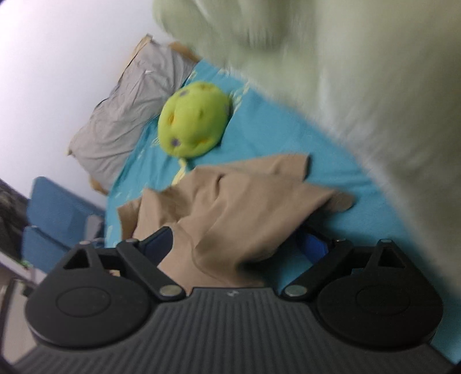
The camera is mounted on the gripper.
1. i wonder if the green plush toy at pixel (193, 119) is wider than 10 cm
yes
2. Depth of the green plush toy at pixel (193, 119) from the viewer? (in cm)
29.5 cm, roughly.
